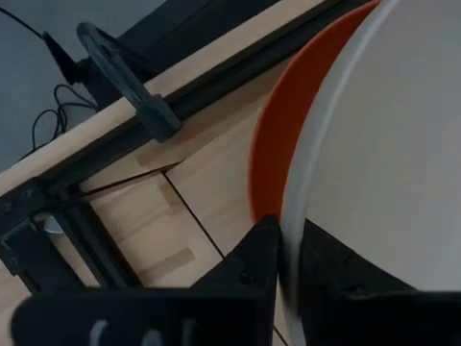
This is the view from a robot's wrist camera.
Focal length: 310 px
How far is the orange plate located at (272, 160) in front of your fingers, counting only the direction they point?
64mm along the approach axis.
